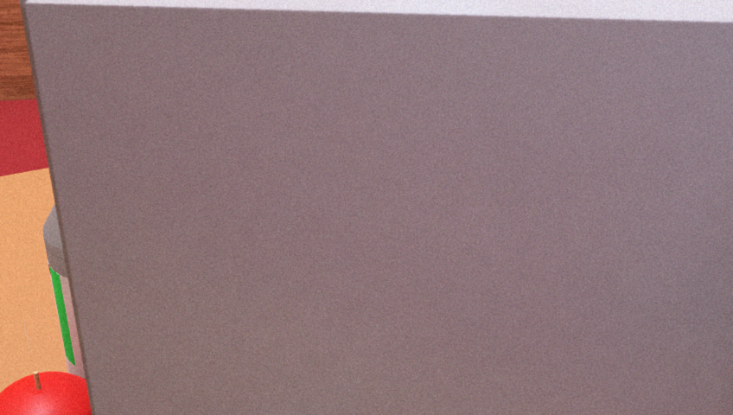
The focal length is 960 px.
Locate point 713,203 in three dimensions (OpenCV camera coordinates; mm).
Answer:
(80, -1, 223)

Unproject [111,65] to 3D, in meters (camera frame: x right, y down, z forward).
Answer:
(-0.059, -0.033, 0.223)

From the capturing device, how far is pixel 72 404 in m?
0.49

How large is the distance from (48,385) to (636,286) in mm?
352

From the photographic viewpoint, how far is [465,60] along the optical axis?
0.700ft

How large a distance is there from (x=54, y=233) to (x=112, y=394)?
25.4 cm

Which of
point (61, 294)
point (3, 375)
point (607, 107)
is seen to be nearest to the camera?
point (607, 107)

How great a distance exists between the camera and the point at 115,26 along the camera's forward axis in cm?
21.9

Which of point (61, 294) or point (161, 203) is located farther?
point (61, 294)

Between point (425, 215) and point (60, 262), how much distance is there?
324mm

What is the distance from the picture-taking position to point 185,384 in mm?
265

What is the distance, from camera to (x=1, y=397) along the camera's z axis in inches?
19.37

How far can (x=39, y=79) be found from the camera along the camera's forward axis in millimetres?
227

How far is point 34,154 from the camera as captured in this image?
2.77 m

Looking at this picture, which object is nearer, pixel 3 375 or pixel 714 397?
pixel 714 397

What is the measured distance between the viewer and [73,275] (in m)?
0.25

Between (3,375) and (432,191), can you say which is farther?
(3,375)

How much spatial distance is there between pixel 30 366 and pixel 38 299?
7.9 cm

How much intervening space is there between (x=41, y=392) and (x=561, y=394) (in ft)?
1.05

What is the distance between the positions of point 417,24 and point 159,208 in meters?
0.08

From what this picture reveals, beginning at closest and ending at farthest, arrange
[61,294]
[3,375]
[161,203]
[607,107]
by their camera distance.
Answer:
[607,107] < [161,203] < [61,294] < [3,375]

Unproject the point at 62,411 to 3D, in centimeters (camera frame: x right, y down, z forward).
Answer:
(-15.2, 10.2, 48.2)

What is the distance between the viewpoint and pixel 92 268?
0.25 metres
